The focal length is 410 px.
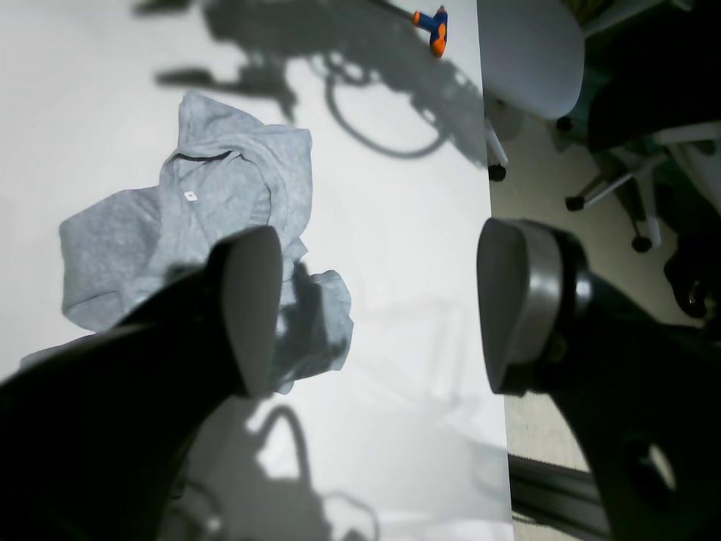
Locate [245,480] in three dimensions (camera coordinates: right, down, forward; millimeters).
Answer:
(-108, 200, 393)

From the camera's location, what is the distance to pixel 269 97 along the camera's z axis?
50.7cm

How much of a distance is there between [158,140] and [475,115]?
0.44 metres

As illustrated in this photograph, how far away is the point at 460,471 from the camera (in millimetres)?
465

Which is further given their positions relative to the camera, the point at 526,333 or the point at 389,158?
the point at 389,158

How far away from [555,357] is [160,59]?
53.5cm

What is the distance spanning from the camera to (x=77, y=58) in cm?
44.3

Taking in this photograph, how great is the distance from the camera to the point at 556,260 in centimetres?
7.6

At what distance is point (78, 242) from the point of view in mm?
389

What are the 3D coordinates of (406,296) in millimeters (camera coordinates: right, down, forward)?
(58, 32, 501)

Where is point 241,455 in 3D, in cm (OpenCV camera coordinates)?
(-11.3, 17.7, 39.6)

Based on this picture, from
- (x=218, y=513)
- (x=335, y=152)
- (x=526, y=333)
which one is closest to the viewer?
(x=526, y=333)

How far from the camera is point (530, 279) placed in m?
0.07

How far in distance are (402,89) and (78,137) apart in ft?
1.30

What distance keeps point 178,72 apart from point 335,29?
0.22m

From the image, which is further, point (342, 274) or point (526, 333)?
point (342, 274)

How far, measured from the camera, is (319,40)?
0.56 meters

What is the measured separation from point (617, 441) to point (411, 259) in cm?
45.1

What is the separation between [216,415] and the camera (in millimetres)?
399

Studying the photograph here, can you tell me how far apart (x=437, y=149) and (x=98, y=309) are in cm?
44.7

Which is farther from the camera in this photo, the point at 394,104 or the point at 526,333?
the point at 394,104

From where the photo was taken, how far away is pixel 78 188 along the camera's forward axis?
0.41 metres

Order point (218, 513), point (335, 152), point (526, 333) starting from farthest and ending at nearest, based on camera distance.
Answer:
point (335, 152) > point (218, 513) > point (526, 333)
